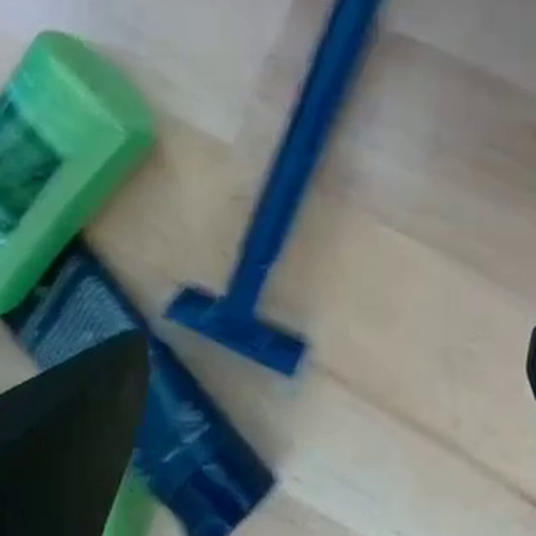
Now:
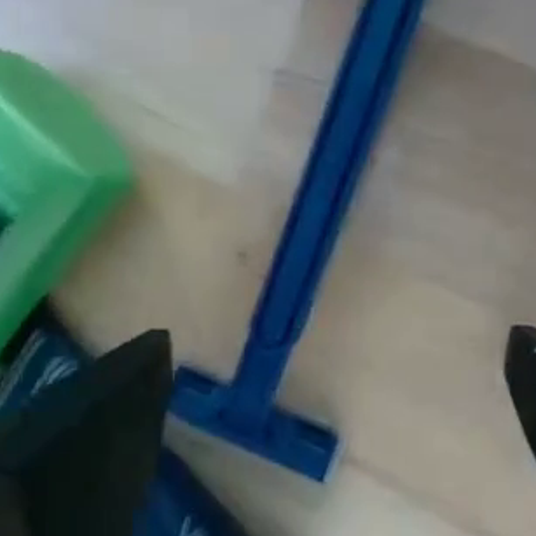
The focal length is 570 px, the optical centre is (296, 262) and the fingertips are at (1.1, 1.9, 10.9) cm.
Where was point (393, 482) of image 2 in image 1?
[351, 384]
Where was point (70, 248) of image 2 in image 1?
[105, 186]
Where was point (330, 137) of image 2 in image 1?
[304, 105]
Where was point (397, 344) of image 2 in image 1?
[354, 270]
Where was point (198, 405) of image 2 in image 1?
[198, 317]
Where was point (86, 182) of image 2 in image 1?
[121, 134]
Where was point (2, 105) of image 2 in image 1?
[63, 74]
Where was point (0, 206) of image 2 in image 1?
[57, 149]
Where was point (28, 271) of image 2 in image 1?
[74, 200]
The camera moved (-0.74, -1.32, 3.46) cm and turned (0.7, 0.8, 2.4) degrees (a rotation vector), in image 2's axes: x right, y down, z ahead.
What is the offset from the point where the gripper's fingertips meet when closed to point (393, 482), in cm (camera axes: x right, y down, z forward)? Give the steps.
Same point in image 1: (351, 384)
Lens distortion: small
Corrected for the turn = (351, 384) rotated by (-0.7, -0.8, -2.4) degrees = (348, 389)
Shift in y = 389 - 482 = -93 px
Pixels from centre = 389 - 262 = 127 px
Depth = (focal length · move down - pixels from centre · move ahead) / shift = (570 · (-1.32) - 127 · 3.46) / (-93) = (-752.4 - 439.42) / (-93) = -1191.82 / (-93) = 12.8 cm
Right of the camera = (x - centre x) · depth / focal length = (393 - 296) · 12.8 / 570 = 2.2 cm
Down from the camera = (y - centre y) · depth / focal length = (482 - 262) · 12.8 / 570 = 4.9 cm
From the fingertips = (right, down, depth) - fingertips = (2.2, 4.9, 12.8) - (1.1, 1.9, 10.9) = (1.1, 3.0, 1.9) cm
If I closed now, would that point be between the fingertips? no
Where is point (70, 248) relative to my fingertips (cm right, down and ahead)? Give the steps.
Same point in image 1: (105, 186)
Lens distortion: small
Corrected for the turn = (105, 186) rotated by (-0.7, -0.8, -2.4) degrees = (94, 201)
Shift in y = 201 - 248 = -47 px
Pixels from centre = 201 - 262 = -61 px
Depth = (focal length · move down - pixels from centre · move ahead) / shift = (570 · (-1.32) - (-61) · 3.46) / (-47) = (-752.4 - (-211.06)) / (-47) = -541.34 / (-47) = 11.5 cm
Right of the camera = (x - centre x) · depth / focal length = (70 - 296) · 11.5 / 570 = -4.6 cm
Down from the camera = (y - centre y) · depth / focal length = (248 - 262) · 11.5 / 570 = -0.3 cm
From the fingertips = (right, down, depth) - fingertips = (-4.6, -0.3, 11.5) - (1.1, 1.9, 10.9) = (-5.7, -2.2, 0.6) cm
If I closed now, would that point be between the fingertips? no
